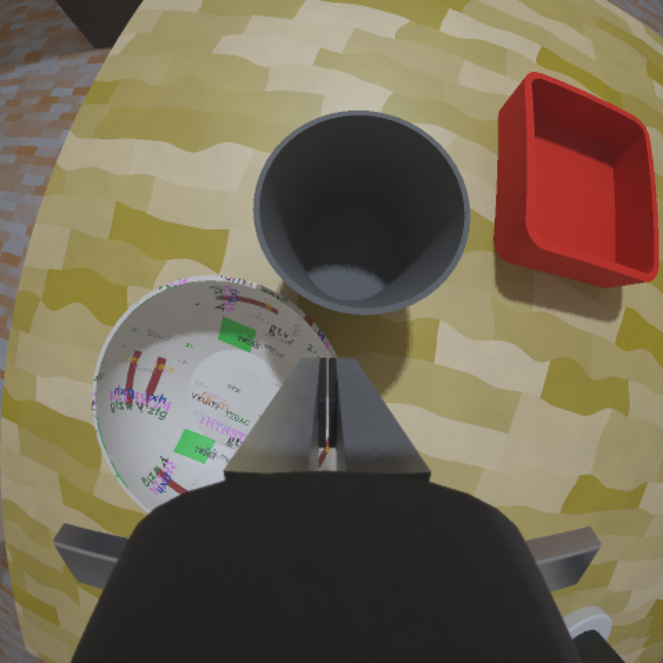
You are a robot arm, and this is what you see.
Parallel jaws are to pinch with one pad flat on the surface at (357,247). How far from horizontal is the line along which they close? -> ~90 degrees
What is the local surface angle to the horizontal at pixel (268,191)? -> ~84 degrees
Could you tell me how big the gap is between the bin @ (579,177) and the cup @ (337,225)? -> ~6.7 cm
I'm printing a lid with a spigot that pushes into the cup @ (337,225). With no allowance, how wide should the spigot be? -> ~9.1 cm
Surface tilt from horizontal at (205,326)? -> ~37 degrees
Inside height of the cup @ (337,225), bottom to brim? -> ~10.6 cm
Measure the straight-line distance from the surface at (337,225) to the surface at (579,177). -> ~21.7 cm
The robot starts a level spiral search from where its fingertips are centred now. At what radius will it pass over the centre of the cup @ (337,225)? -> ~7.3 cm
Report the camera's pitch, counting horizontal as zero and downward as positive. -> ~90 degrees
